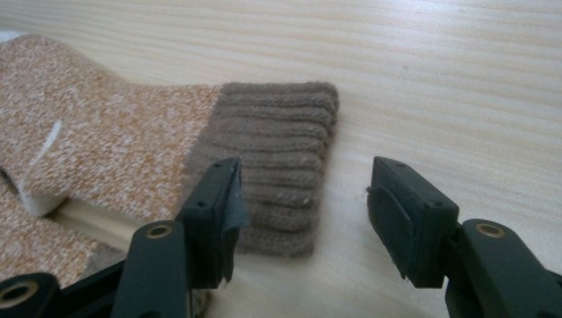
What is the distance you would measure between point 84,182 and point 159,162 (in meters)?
0.04

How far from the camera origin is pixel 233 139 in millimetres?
140

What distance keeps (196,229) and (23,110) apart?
0.20 meters

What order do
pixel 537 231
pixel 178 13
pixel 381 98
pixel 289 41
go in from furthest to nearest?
pixel 178 13 > pixel 289 41 > pixel 381 98 > pixel 537 231

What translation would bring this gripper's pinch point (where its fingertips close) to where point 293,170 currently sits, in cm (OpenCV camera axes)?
(-0.3, -0.1, 1.9)

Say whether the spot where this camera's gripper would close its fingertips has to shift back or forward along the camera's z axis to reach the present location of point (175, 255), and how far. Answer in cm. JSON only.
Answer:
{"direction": "back", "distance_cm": 5.3}

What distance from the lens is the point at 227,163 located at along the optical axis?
9.4 cm

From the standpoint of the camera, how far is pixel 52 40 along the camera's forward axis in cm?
23.0

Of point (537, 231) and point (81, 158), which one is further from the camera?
point (81, 158)

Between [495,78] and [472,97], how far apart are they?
1.4cm

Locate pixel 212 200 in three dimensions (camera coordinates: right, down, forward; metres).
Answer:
(-0.017, 0.010, 0.072)

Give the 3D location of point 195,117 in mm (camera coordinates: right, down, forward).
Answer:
(-48, -23, 162)

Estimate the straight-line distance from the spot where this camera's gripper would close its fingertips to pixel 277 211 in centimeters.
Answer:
2.5

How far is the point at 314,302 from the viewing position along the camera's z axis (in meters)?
0.12

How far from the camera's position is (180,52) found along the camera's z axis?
0.629 feet

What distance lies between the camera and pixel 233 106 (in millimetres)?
156

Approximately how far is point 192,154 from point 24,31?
24.5 centimetres

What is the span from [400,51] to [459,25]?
3.1cm

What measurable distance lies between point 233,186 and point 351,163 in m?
0.07

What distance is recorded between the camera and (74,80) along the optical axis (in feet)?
0.65

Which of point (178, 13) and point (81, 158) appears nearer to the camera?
point (81, 158)

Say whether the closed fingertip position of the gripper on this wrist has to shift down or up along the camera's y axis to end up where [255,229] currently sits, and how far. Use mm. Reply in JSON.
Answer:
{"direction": "down", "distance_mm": 26}

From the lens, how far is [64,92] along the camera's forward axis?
19.3 centimetres

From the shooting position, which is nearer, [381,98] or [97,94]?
[381,98]

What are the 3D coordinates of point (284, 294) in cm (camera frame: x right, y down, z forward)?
(0.2, 5.7, 12.0)

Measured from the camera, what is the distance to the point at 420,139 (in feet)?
0.42

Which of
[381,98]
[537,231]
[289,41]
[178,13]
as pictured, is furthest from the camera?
[178,13]
